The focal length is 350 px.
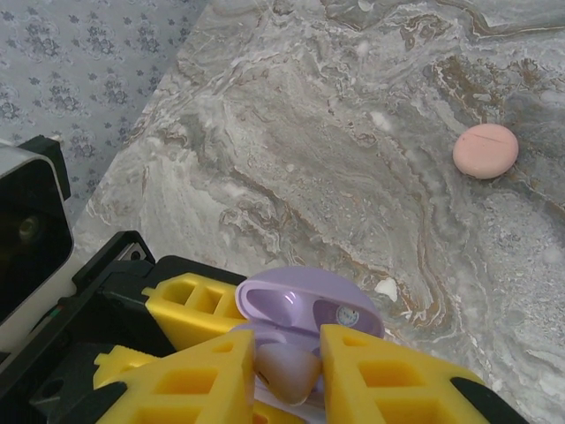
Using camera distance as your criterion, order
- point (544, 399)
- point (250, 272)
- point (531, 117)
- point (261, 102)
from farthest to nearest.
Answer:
point (261, 102) > point (250, 272) > point (531, 117) > point (544, 399)

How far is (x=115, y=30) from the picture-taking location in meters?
0.58

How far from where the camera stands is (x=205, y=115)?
52.4 centimetres

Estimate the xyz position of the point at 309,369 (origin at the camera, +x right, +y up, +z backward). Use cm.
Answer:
(0.7, -4.2, -9.0)

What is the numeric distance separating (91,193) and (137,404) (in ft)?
2.27

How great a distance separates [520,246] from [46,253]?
0.31m

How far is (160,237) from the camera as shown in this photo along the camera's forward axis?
1.574 ft

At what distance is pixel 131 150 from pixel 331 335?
1.941 ft

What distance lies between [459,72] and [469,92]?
27mm

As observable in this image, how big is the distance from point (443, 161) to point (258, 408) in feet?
0.95

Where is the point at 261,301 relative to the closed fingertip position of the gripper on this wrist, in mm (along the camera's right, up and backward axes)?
(-7, 10, -6)

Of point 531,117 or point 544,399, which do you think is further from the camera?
point 531,117

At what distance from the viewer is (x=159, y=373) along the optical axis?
68 millimetres

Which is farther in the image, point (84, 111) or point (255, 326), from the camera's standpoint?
point (84, 111)

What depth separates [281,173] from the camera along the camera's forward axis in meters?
0.41

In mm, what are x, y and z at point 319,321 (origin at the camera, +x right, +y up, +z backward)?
(10, -31, -96)

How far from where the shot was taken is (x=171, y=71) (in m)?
0.61

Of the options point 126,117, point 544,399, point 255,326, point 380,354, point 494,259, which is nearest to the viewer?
point 380,354

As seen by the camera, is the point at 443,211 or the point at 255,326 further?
the point at 443,211

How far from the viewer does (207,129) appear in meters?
0.51

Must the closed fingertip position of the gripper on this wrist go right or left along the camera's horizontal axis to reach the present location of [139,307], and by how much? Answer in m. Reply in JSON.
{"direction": "left", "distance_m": 0.054}

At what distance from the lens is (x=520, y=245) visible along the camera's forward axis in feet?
0.89

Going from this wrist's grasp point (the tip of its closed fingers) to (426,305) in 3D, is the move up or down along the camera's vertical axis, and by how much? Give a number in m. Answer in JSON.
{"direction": "down", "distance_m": 0.044}

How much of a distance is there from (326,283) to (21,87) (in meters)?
0.62

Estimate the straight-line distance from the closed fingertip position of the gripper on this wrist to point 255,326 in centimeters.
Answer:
1.0

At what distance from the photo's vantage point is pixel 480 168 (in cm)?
29.0

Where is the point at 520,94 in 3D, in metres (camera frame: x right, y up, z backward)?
(0.215, 0.107, -0.311)
